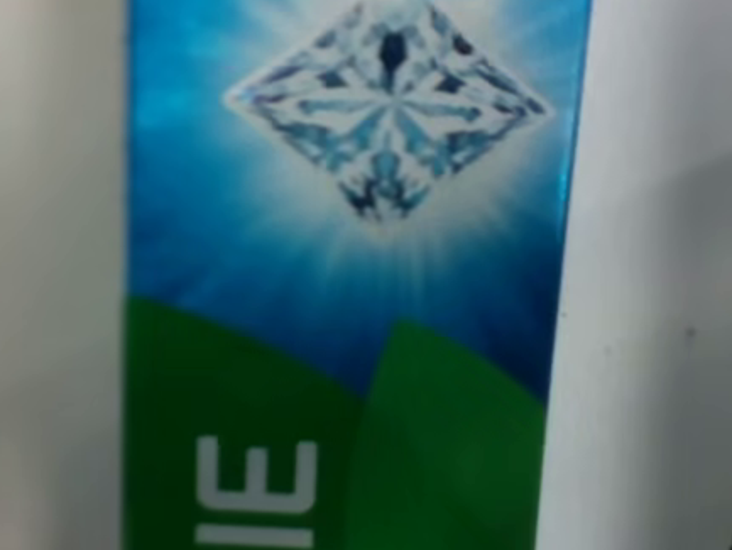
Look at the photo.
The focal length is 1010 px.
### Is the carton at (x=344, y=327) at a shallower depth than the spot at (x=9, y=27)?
Yes

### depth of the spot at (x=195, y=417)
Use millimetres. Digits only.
136

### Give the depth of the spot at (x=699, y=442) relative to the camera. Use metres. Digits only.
0.173

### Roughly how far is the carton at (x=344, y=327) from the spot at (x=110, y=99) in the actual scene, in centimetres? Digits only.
6.2

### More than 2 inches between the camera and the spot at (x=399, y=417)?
Yes

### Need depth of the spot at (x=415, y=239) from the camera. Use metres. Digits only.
0.130

